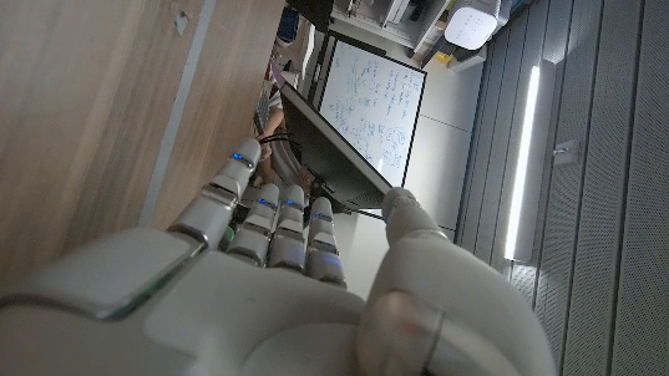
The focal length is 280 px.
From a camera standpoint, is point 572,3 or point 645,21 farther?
point 572,3

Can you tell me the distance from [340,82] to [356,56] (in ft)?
0.83

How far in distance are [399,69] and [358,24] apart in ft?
1.64

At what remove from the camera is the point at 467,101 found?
8.621ft

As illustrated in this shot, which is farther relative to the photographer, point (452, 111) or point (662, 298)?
point (452, 111)

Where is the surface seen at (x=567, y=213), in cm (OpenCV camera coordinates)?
(126.9, 13.0, 145.5)

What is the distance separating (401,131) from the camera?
2.17 m

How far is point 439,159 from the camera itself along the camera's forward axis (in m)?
2.49

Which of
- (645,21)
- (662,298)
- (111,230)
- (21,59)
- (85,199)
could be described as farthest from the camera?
(645,21)

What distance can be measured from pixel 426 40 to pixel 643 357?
2262 mm

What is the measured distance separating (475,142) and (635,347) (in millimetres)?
1740

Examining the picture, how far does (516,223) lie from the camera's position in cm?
163.4

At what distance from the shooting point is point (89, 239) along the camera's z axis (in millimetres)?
175

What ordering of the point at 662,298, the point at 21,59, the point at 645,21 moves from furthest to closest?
the point at 645,21 → the point at 662,298 → the point at 21,59

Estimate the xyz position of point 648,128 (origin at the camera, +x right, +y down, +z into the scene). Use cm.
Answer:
(140.0, -24.2, 119.8)

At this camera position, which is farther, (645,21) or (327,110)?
(327,110)

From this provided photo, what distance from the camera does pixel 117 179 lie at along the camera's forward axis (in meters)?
0.19

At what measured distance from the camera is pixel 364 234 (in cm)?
231.2

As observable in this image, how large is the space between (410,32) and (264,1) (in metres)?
2.37

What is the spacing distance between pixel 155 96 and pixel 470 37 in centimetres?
234.9

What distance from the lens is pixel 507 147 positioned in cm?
206.8

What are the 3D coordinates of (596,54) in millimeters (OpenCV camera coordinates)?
(1483, -698, 1553)

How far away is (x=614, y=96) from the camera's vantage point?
1.38 meters
